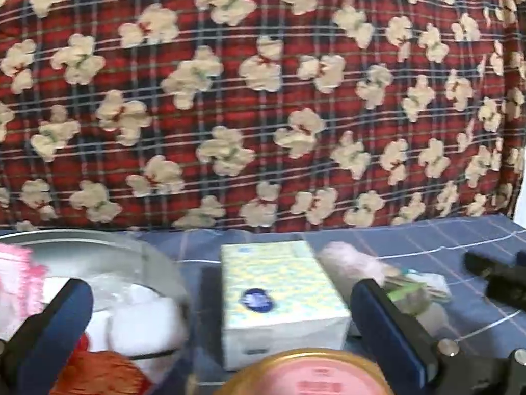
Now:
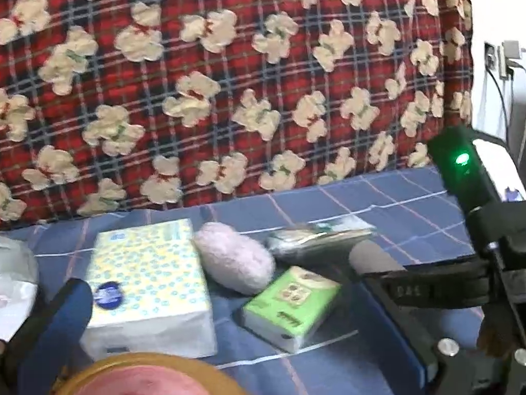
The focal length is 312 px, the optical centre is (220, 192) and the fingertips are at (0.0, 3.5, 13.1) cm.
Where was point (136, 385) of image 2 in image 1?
[310, 374]
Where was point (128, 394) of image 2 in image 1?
[305, 382]
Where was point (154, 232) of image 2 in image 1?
[280, 249]
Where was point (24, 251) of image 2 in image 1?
[147, 253]
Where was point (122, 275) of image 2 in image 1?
[265, 284]
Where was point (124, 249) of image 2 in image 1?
[257, 261]
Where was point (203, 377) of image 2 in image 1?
[363, 366]
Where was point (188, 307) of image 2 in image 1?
[335, 313]
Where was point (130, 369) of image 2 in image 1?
[302, 361]
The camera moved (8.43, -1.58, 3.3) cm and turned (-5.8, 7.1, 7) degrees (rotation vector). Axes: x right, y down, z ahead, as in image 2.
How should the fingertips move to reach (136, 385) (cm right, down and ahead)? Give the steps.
Match in image 1: (310, 374)
Lens distortion: too large to triangulate
Depth by eye ≈ 13.0 cm
Right of the camera ≈ -4.2 cm
Down from the camera ≈ 9.5 cm
From the fingertips = (right, down, depth) − fingertips = (-4.2, 9.5, 13.0) − (0.0, 3.5, 13.1) = (-4.2, 6.0, -0.1) cm
Would the fingertips close on that exact spot? no
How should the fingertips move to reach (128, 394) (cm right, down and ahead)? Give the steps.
Match in image 1: (305, 382)
Lens distortion: too large to triangulate
Depth by eye ≈ 12.5 cm
Right of the camera ≈ -4.5 cm
Down from the camera ≈ 9.9 cm
From the fingertips = (right, down, depth) − fingertips = (-4.5, 9.9, 12.5) − (0.0, 3.5, 13.1) = (-4.5, 6.4, -0.6) cm
Would the fingertips close on that exact spot? no
